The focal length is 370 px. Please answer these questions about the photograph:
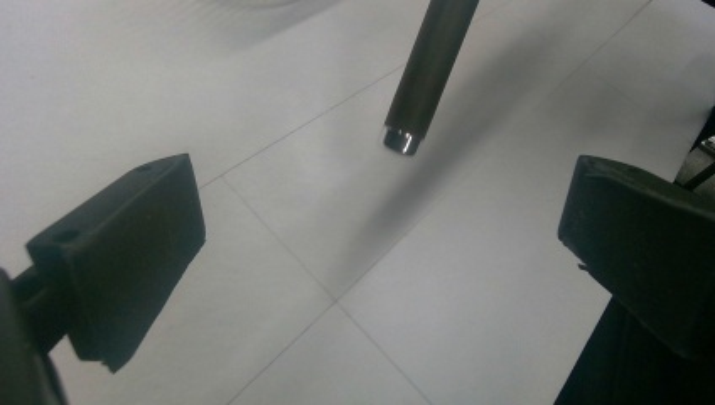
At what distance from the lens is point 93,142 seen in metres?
0.20

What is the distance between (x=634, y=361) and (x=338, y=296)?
0.16 meters

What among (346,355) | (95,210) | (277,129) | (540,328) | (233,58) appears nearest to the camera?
(95,210)

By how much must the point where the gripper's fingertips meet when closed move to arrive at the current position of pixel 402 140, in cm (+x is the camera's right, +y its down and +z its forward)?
(1.4, -2.1, 4.4)

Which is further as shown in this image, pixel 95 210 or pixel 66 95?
pixel 66 95

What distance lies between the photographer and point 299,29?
273 millimetres

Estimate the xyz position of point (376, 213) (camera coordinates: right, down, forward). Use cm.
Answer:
(1.1, 0.6, 21.0)

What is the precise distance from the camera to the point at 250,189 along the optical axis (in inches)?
7.96

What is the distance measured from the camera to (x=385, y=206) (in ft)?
0.70

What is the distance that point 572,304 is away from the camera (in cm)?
20.6

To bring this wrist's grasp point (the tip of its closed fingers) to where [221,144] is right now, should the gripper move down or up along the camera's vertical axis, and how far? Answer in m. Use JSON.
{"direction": "up", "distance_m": 0.029}

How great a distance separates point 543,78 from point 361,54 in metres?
0.15

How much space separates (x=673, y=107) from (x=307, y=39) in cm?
32.0

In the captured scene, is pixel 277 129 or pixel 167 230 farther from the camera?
pixel 277 129

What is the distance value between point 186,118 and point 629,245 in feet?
0.72

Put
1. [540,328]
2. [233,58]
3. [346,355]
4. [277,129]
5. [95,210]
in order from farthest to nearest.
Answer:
1. [233,58]
2. [277,129]
3. [540,328]
4. [346,355]
5. [95,210]

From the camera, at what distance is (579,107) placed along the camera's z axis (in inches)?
11.53

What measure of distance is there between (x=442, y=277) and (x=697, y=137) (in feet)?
0.91

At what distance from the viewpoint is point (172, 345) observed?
0.521 feet

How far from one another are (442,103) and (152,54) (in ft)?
0.65

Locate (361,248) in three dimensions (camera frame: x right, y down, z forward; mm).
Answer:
(2, 25, 198)

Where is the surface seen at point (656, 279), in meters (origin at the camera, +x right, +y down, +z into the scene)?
(0.054, 0.014, 0.066)

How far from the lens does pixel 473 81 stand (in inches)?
11.10

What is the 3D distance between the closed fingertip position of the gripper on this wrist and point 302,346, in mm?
98

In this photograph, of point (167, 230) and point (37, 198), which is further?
point (37, 198)

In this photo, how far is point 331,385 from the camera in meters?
0.16

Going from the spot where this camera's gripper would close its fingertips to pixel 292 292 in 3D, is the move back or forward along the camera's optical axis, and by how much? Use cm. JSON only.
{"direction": "forward", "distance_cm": 7.2}
